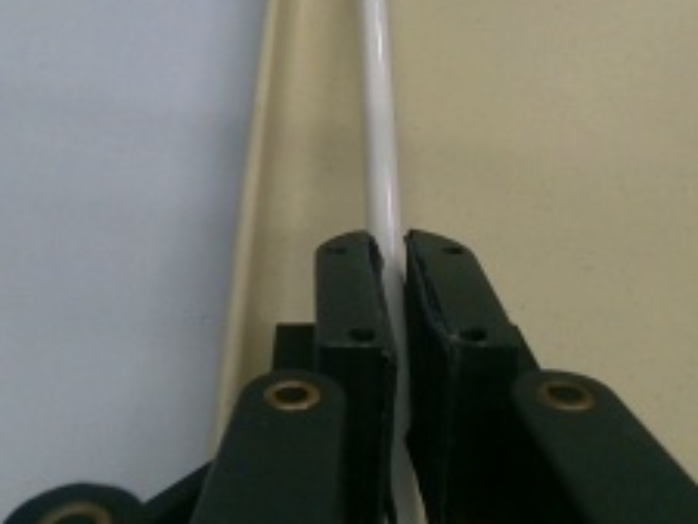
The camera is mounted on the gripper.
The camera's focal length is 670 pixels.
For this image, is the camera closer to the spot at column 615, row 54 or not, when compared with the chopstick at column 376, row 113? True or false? false
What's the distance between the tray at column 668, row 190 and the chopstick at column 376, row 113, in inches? The distance is about 2.9 inches.
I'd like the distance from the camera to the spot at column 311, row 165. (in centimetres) Roughly 14.0 centimetres.
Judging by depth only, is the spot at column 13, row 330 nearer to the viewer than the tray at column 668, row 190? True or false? true
